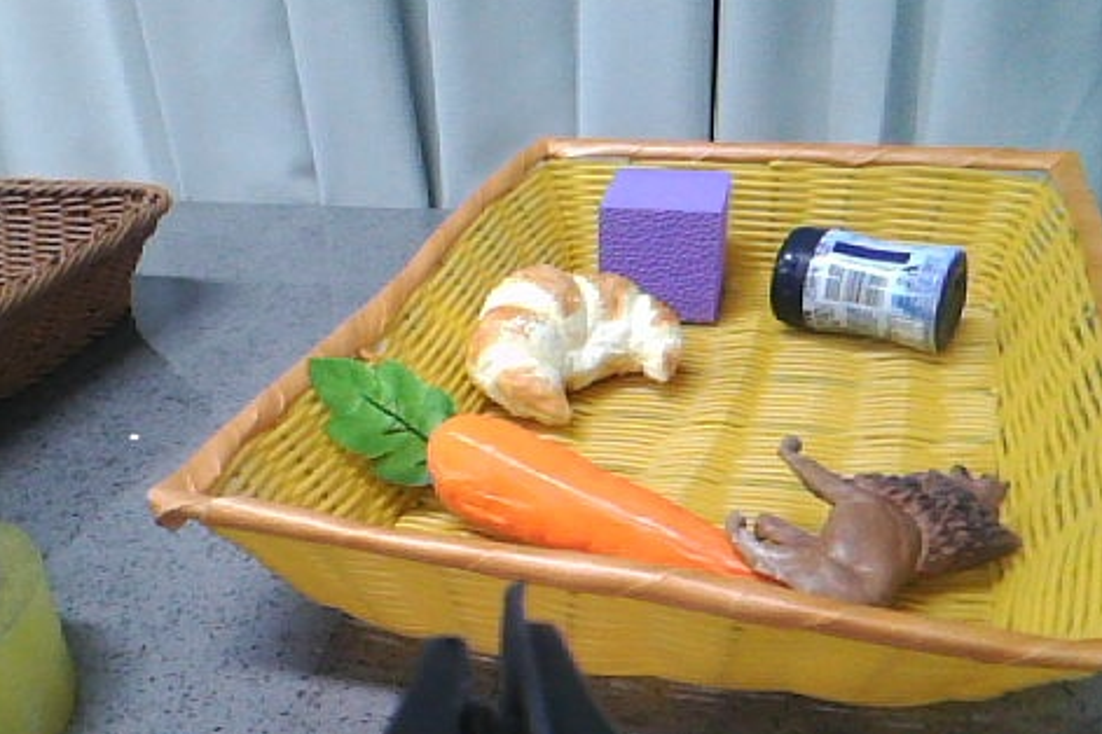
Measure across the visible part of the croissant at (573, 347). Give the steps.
True span ≈ 9.5 cm
Endpoints: (471, 334), (678, 362)
Apparent span = √((678 − 471)² + (362 − 334)²) = 209 px
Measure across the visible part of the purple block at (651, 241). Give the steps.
True span ≈ 6.1 cm
Endpoints: (600, 237), (726, 247)
Apparent span = √((726 − 600)² + (247 − 237)²) = 126 px
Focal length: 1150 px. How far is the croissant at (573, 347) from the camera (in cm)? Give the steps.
Depth = focal length × true span / apparent span = 1150 × 9.5 / 209 = 52.3 cm
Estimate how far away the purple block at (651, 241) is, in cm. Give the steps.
Depth = focal length × true span / apparent span = 1150 × 6.1 / 126 = 55.7 cm
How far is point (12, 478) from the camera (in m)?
0.517
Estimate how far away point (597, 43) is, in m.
0.729
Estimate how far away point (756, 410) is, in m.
0.515
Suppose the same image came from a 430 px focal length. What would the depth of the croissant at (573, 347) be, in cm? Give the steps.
Depth = focal length × true span / apparent span = 430 × 9.5 / 209 = 19.5 cm
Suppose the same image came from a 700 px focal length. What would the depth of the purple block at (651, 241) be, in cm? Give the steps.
Depth = focal length × true span / apparent span = 700 × 6.1 / 126 = 33.9 cm
